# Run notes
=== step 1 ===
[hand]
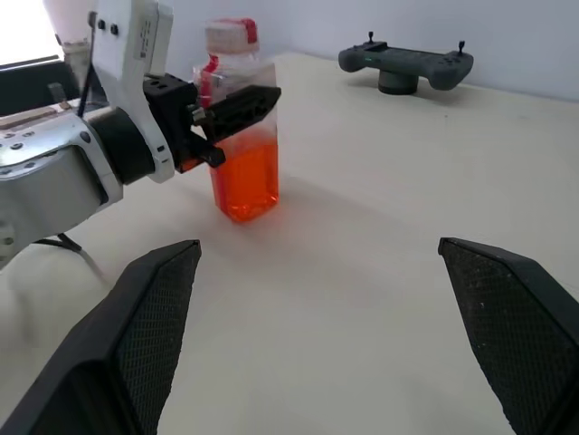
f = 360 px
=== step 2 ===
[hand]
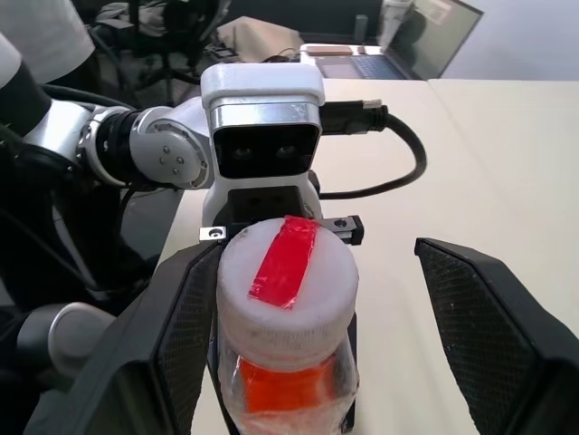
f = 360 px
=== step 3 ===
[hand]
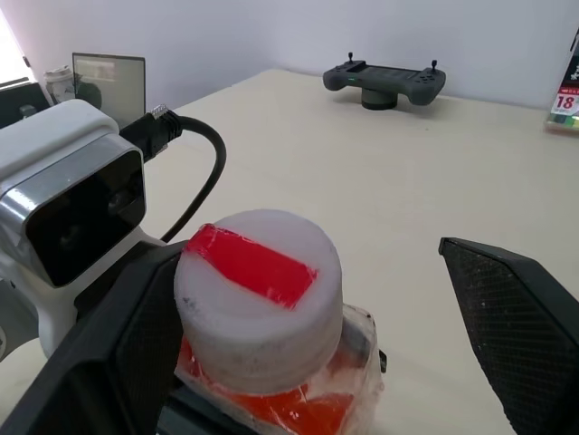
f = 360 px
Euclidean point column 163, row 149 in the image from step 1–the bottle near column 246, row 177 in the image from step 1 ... 91 mm
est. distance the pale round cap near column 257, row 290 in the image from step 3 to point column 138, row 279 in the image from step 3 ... 27 mm
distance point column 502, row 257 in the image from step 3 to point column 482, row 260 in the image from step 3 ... 6 mm
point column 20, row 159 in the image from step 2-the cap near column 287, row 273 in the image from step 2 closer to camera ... The cap near column 287, row 273 in the image from step 2
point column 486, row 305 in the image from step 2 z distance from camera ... 70 mm
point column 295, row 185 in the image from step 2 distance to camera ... 170 mm
